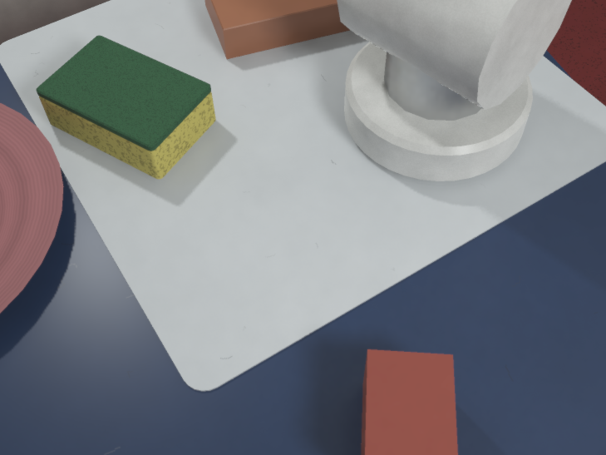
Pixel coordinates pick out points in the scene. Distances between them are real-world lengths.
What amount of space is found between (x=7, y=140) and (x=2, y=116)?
0.075ft

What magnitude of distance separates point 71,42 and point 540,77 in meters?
0.378

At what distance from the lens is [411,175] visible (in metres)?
0.509

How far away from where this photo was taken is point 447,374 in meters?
0.384

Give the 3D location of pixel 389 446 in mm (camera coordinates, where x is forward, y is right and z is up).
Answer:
(363, 42, -107)

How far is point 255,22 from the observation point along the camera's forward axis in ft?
1.862

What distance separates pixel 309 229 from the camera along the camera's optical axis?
0.492 m

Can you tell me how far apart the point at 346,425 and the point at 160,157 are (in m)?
0.218

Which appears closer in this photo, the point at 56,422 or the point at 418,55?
the point at 56,422

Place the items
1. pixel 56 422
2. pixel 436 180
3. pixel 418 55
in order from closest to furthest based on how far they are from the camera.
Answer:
pixel 56 422 < pixel 418 55 < pixel 436 180

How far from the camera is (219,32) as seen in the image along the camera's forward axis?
0.589 m

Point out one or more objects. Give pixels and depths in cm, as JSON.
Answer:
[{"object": "sponge", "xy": [128, 106], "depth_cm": 50.8}, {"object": "box", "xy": [271, 9], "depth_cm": 57.6}, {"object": "block", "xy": [408, 413], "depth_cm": 37.2}]

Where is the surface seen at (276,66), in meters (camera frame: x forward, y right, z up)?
(0.583, -0.021, 0.128)

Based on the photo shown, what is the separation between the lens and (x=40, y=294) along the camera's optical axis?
467 millimetres

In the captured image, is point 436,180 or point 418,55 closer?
point 418,55

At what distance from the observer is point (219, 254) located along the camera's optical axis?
1.577ft

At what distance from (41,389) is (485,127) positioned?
1.071 feet

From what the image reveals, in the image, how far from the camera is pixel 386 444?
36.3 cm
